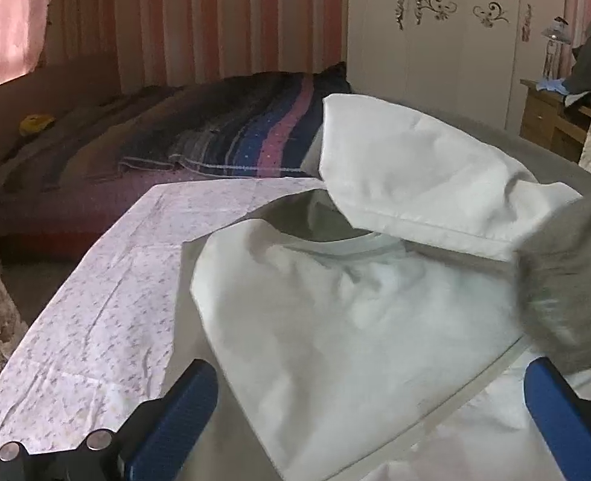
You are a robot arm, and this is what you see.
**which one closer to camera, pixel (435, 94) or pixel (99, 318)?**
pixel (99, 318)

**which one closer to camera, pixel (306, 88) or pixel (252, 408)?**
pixel (252, 408)

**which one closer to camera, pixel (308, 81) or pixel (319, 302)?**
pixel (319, 302)

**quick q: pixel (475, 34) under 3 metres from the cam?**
yes

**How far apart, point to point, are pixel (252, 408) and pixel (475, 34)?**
2.71 metres

